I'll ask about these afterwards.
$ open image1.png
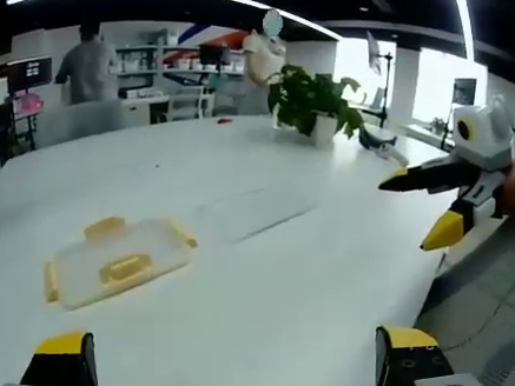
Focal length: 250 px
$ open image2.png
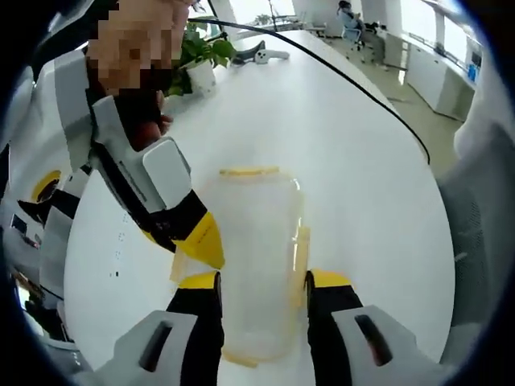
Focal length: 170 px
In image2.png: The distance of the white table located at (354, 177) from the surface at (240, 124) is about 0.242 m.
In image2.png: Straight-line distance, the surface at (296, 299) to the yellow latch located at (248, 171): 0.194 m.
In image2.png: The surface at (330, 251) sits 0.181 m from the camera.
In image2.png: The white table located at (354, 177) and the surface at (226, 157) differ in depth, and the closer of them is the white table located at (354, 177).
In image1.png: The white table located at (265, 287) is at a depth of 0.265 m.
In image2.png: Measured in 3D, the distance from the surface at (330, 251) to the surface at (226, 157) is 0.225 m.
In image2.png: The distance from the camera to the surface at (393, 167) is 0.207 m.
